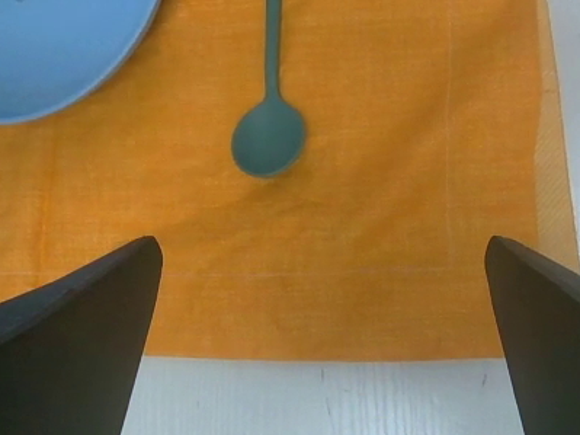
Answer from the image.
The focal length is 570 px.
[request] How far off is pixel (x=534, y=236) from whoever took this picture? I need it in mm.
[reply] Pixel (x=534, y=236) sits about 279 millimeters away.
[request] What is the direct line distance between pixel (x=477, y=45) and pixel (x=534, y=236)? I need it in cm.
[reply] Estimated: 10.2 centimeters.
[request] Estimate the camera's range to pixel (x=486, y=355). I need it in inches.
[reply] Pixel (x=486, y=355) sits about 11.1 inches away.
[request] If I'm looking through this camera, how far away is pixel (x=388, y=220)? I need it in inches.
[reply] Around 11.6 inches.
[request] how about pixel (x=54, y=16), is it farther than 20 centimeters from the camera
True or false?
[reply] true
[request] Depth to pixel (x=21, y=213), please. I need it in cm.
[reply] The depth is 34.7 centimeters.
